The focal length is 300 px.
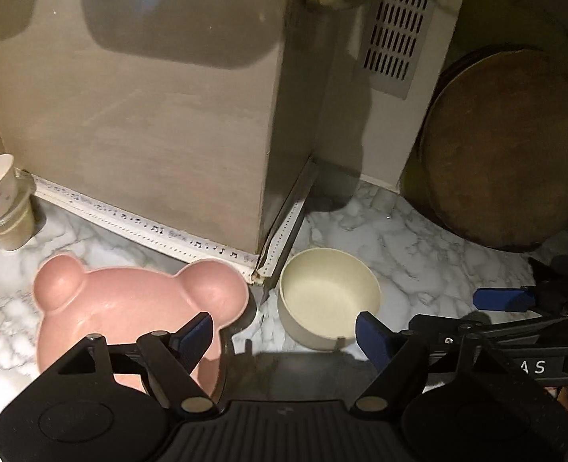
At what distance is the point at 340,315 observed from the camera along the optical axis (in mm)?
350

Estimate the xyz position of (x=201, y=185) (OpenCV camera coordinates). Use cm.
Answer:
(-7.4, -4.2, 25.9)

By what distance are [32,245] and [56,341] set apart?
8.82 inches

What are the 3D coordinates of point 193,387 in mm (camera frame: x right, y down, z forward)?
(-23, 39, 65)

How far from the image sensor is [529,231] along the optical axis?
42.8 centimetres

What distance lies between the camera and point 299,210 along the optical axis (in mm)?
391

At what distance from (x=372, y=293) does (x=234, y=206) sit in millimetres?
183

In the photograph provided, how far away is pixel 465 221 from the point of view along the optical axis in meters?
0.468

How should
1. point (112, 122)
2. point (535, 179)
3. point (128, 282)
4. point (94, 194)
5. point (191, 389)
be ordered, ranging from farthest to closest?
1. point (535, 179)
2. point (94, 194)
3. point (128, 282)
4. point (112, 122)
5. point (191, 389)

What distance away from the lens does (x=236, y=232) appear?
0.944 feet

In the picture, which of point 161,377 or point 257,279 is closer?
point 161,377

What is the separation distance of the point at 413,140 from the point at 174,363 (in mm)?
439

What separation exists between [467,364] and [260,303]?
278 millimetres

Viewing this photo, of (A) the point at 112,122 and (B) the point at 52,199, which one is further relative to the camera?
(B) the point at 52,199

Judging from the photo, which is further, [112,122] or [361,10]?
[361,10]

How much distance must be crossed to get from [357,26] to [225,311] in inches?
15.28

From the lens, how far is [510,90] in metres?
0.289

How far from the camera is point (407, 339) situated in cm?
9.3

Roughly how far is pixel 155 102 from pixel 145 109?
14 millimetres

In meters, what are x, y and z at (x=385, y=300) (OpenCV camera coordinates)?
(0.136, 0.092, 0.375)

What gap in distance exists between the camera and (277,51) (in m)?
0.163

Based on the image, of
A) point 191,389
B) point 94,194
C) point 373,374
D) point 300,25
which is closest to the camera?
point 191,389

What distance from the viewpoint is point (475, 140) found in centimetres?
36.4
